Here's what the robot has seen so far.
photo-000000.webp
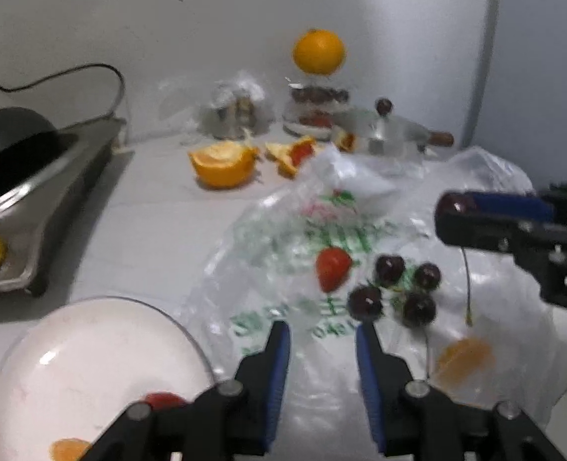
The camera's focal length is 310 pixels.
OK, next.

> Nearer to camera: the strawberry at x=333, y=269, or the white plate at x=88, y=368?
The white plate.
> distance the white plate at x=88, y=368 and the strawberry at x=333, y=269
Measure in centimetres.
Approx. 21.1 cm.
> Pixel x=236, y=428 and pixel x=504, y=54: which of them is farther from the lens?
Pixel x=504, y=54.
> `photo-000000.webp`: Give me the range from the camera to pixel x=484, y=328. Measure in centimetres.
Approx. 21.2 cm.
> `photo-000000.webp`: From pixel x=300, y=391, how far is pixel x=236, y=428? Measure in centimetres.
Approx. 12.6 cm.
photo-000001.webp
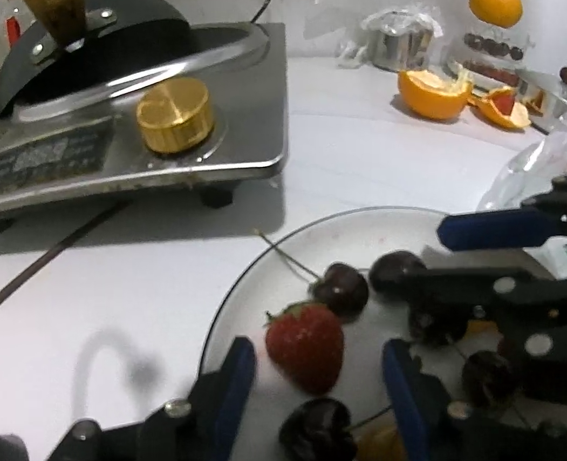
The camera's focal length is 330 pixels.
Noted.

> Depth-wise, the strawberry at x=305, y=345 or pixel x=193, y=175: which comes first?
The strawberry at x=305, y=345.
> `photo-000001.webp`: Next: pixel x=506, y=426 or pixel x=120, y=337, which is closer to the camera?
Pixel x=506, y=426.
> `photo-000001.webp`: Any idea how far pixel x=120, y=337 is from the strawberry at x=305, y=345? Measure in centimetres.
Approx. 10.7 cm.
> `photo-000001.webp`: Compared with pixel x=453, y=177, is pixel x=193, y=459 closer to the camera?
Yep.
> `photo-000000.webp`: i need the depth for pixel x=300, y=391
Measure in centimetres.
Approx. 17.7 cm.
